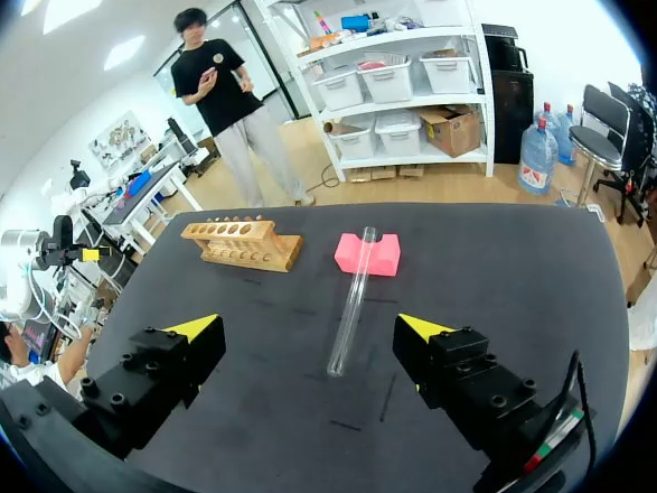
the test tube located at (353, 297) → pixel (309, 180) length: 186.3 centimetres
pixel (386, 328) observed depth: 26.8 centimetres
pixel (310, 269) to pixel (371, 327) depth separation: 9.2 centimetres
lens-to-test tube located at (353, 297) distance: 29.8 centimetres
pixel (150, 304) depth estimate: 45.0 centimetres
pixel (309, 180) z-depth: 203.5 centimetres
